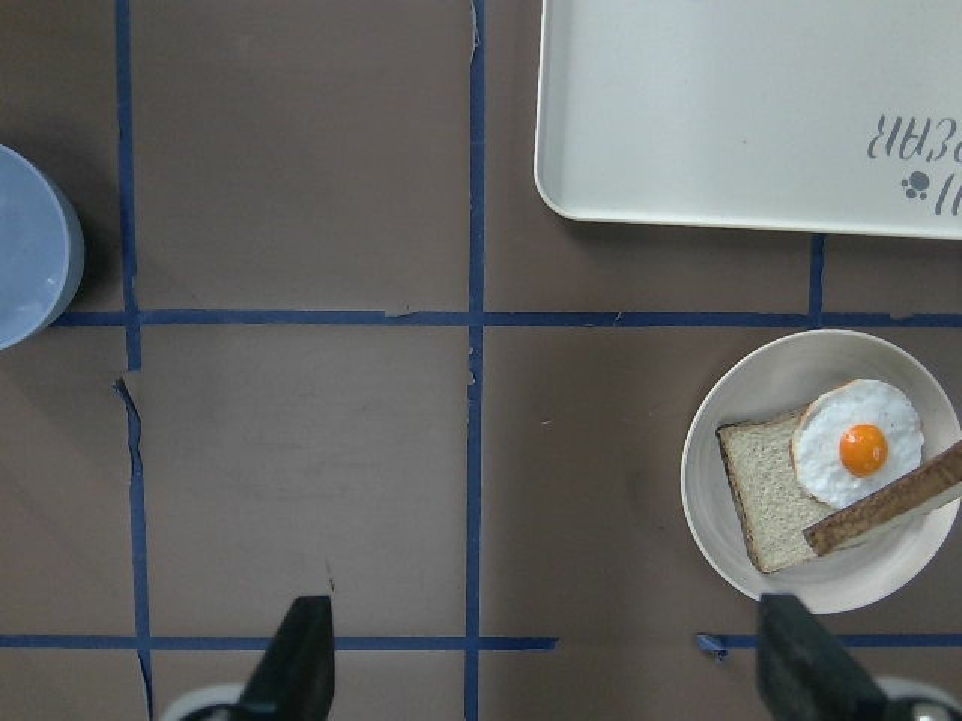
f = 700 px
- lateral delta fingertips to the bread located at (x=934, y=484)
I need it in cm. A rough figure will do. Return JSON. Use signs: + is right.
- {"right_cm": 26}
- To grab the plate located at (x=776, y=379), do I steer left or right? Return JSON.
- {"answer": "right"}
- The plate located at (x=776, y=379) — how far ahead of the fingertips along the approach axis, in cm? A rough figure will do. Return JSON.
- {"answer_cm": 33}
